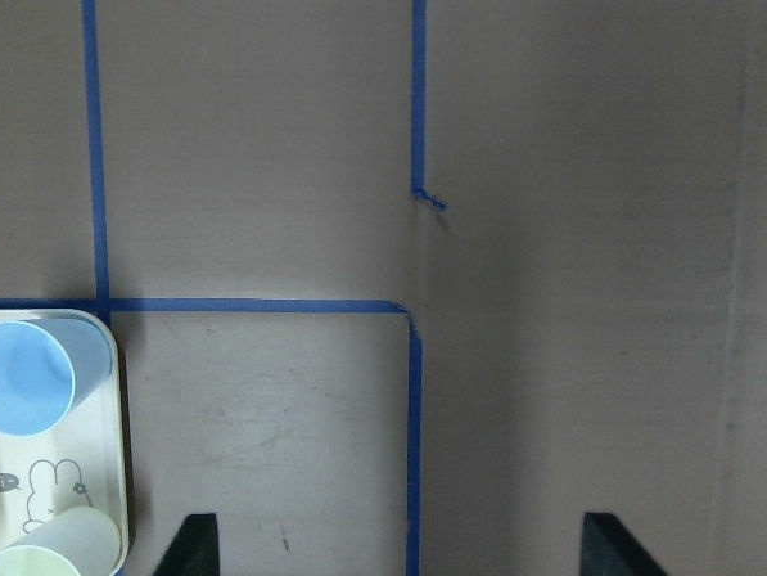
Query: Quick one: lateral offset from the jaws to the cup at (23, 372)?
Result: Around 26.1 cm to the left.
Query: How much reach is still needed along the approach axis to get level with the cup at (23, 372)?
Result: 27.5 cm forward.
